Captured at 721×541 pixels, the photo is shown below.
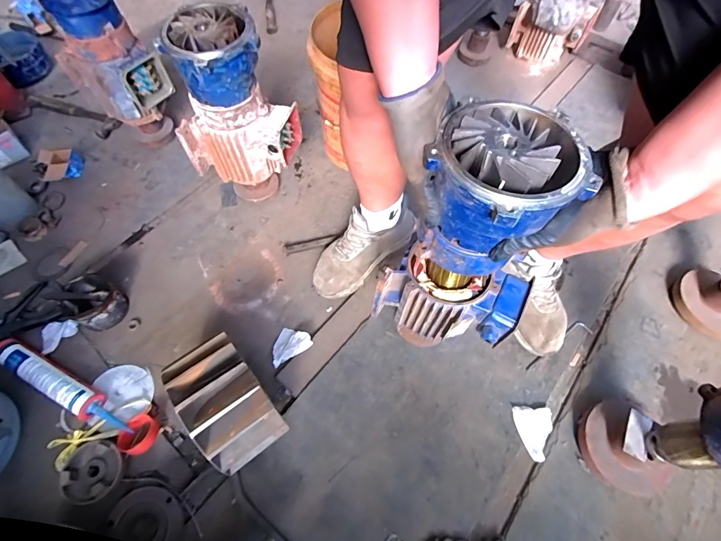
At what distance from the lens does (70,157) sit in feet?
3.551

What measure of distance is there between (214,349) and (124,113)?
0.792 meters

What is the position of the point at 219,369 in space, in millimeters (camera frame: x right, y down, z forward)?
(-247, 173, 669)

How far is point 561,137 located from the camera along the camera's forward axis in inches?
16.60

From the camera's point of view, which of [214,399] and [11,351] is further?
[11,351]

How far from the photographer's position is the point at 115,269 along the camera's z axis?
0.944 meters

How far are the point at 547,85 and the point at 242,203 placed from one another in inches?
44.85

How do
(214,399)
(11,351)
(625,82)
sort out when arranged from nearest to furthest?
1. (214,399)
2. (11,351)
3. (625,82)

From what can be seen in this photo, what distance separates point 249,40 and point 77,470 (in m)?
0.837

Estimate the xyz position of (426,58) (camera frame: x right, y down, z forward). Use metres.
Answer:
(0.066, -0.214, 0.385)

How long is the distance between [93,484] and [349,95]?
80.2 centimetres

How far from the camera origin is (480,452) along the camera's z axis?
2.445 feet

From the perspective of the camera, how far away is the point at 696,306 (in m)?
0.872

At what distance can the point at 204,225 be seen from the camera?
3.306 feet

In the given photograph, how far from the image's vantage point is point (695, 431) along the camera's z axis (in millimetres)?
588

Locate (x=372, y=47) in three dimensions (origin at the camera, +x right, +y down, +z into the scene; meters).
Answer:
(0.012, -0.220, 0.378)

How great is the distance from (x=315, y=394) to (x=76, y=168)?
978mm

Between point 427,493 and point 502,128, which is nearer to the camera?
point 502,128

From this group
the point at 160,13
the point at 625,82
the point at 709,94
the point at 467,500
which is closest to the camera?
the point at 709,94

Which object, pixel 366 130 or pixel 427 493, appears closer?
pixel 366 130

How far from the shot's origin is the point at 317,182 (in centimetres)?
108.6

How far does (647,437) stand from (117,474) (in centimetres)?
95.4

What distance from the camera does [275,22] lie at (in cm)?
151.8
